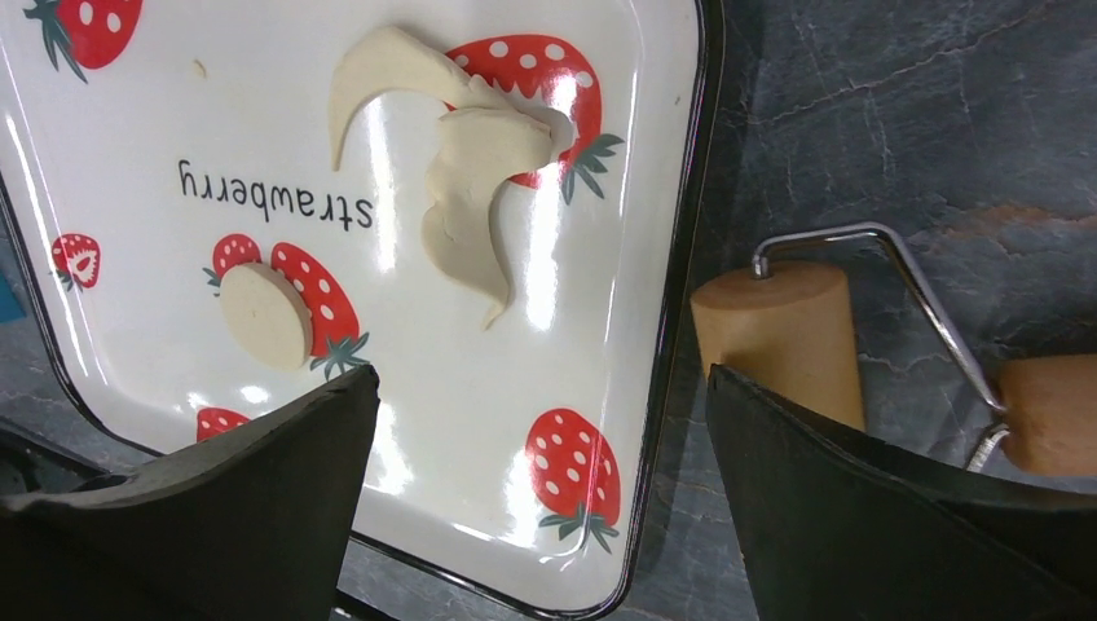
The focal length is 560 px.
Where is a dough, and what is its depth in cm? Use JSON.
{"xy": [264, 311], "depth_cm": 25.4}
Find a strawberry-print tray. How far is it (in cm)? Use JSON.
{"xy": [172, 181], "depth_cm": 25.5}
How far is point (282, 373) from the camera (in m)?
0.272
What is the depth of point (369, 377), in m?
0.142
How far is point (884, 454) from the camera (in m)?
0.085
